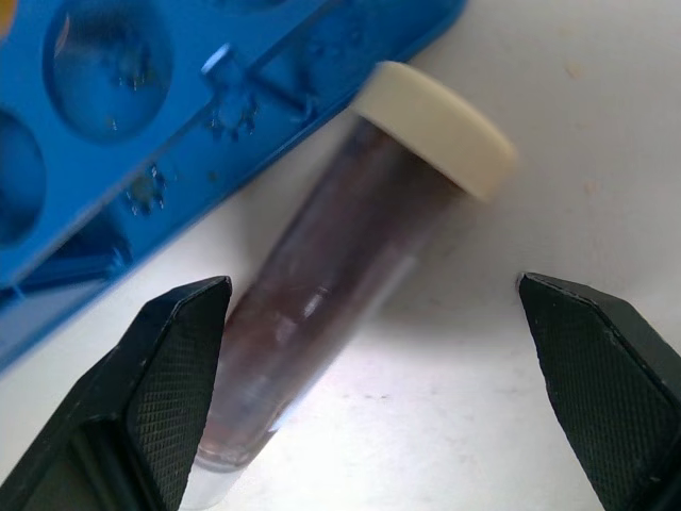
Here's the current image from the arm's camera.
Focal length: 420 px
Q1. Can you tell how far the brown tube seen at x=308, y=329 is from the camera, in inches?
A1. 3.6

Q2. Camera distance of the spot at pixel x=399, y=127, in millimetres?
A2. 76

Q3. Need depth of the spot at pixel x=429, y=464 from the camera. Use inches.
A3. 4.4

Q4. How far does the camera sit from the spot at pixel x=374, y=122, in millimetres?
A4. 80

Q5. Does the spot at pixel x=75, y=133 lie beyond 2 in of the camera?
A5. Yes

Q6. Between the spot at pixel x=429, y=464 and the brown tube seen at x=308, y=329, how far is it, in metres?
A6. 0.055

